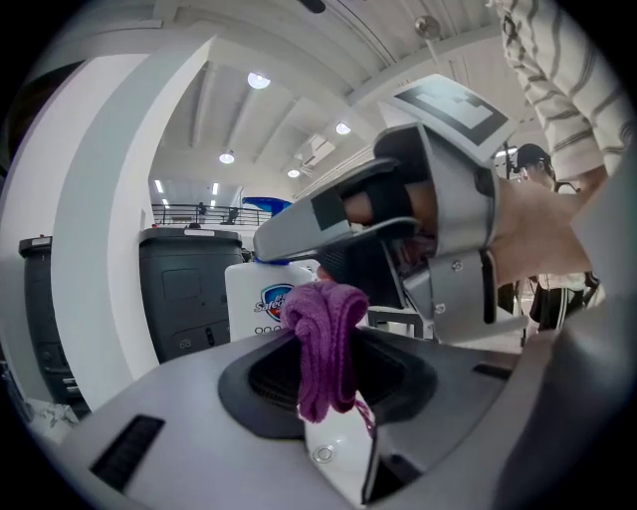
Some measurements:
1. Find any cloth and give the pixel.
(323,339)
